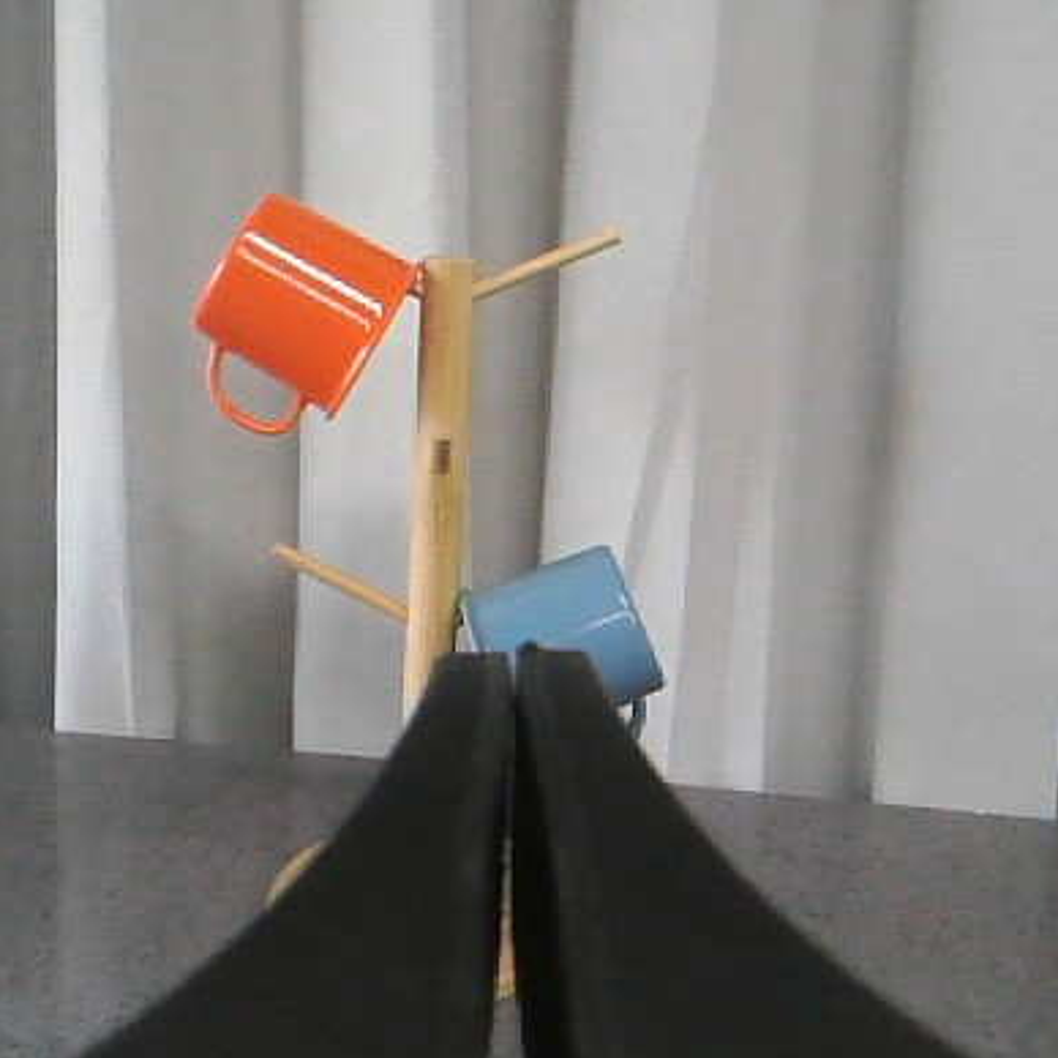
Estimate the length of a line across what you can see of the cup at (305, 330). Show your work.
True span ≈ 6.4 cm
Edges: (214, 279), (363, 363)
Apparent span = sqrt((363 - 214)^2 + (363 - 279)^2) = 171 px
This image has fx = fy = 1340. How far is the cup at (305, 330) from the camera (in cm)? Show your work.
Depth = focal length * true span / apparent span = 1340 * 6.4 / 171 = 50.2 cm
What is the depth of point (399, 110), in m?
0.644
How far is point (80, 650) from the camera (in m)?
0.745
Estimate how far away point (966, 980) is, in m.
0.564
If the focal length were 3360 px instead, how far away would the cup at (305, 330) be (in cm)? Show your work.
Depth = focal length * true span / apparent span = 3360 * 6.4 / 171 = 125.8 cm
